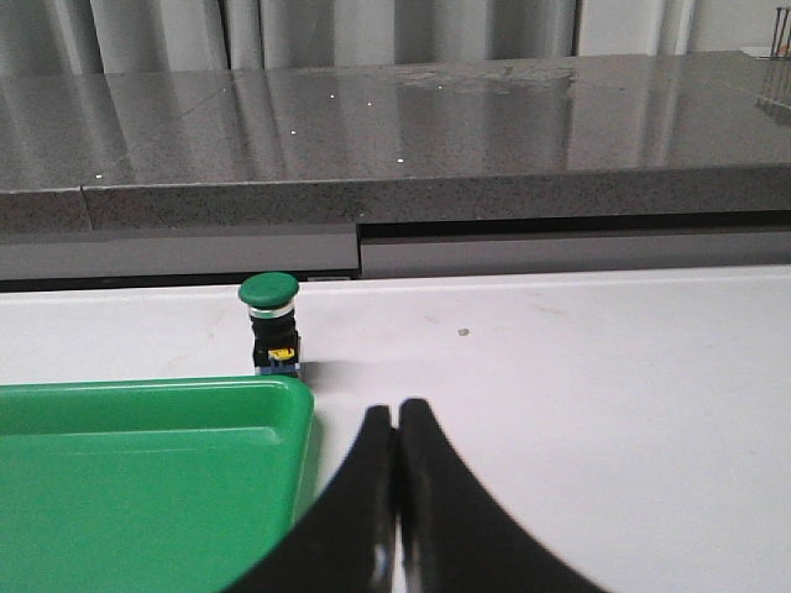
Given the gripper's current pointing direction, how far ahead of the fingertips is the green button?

26.5 centimetres

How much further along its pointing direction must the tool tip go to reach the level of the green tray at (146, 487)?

18.6 centimetres

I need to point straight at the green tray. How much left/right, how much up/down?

left 14.3 centimetres and down 16.0 centimetres

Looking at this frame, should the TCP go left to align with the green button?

yes

